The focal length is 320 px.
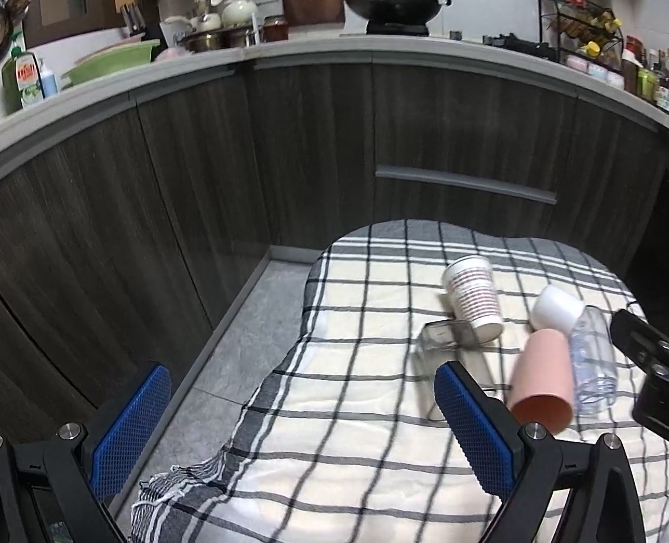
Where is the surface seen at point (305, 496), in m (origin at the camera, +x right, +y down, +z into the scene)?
(-0.021, 0.200, 0.232)

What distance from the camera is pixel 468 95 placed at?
71.1 cm

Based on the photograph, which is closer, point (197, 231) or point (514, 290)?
point (514, 290)

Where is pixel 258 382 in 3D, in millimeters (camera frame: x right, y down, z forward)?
(-213, 322, 863)

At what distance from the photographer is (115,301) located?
0.503m

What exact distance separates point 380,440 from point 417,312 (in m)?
0.181

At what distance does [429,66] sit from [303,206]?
2.027 ft

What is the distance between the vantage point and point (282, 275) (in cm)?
120.5

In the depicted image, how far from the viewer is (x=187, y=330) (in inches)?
29.90

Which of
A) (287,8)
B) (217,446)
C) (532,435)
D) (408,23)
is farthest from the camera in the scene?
(287,8)

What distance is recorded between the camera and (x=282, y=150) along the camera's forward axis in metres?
0.956

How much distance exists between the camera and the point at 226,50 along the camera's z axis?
671 millimetres

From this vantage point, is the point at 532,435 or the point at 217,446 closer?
the point at 532,435

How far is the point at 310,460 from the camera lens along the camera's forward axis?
260 mm

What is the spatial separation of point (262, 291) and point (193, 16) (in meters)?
1.293

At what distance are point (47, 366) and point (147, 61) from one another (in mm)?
933

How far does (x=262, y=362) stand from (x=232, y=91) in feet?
2.653

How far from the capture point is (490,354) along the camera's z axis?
35.0cm

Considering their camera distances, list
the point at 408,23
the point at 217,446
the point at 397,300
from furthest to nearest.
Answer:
the point at 408,23 > the point at 217,446 > the point at 397,300

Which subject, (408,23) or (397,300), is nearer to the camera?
(397,300)

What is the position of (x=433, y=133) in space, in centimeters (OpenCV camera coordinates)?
(28.6, -38.6, 81.1)

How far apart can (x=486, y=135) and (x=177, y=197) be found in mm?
827

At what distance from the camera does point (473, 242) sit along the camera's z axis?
527 mm
